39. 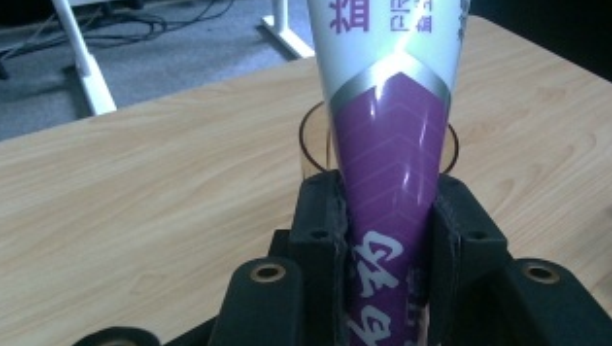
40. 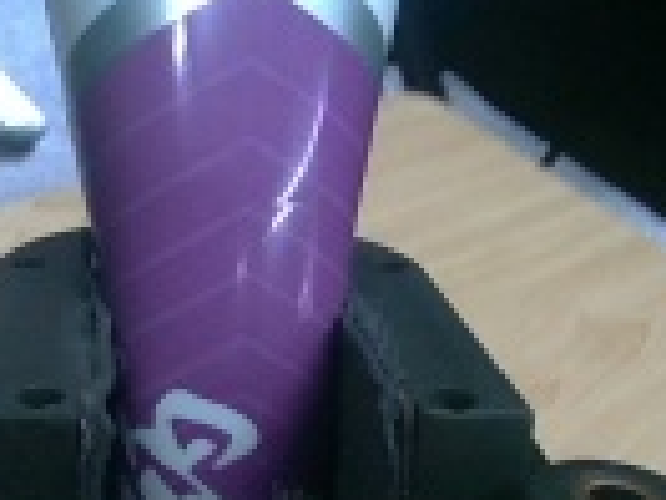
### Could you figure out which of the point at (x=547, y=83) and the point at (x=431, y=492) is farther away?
point at (x=547, y=83)

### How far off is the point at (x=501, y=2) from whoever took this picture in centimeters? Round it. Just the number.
150

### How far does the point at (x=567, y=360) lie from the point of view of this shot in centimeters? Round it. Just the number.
46

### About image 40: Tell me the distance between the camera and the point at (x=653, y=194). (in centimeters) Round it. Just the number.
142

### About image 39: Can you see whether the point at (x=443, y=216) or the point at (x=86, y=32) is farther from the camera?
point at (x=86, y=32)

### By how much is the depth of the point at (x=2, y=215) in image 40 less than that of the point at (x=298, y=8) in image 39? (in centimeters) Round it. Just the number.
152

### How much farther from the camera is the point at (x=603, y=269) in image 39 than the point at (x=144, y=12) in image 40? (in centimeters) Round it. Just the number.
19

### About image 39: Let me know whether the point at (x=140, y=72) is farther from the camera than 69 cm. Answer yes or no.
yes

